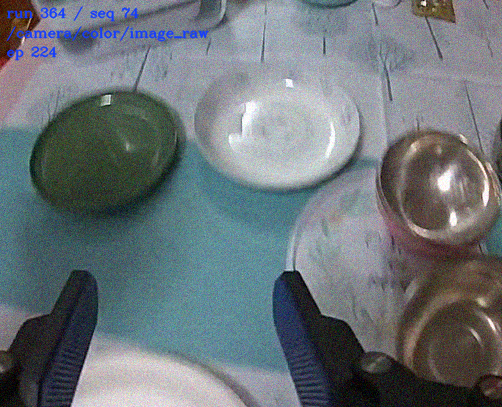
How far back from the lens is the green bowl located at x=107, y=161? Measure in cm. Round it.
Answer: 45cm
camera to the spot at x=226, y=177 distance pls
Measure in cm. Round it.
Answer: 44cm
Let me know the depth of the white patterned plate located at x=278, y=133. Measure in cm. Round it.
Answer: 46cm
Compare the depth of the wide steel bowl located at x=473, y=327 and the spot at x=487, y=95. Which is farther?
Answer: the spot at x=487, y=95
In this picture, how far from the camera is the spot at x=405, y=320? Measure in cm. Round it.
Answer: 31cm
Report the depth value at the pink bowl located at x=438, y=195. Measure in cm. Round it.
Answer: 37cm
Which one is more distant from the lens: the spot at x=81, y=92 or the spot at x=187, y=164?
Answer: the spot at x=81, y=92
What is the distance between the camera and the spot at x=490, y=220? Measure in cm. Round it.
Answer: 33cm
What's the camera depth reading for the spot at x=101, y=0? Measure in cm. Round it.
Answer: 45cm
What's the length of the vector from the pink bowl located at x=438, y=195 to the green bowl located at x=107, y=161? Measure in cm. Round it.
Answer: 35cm
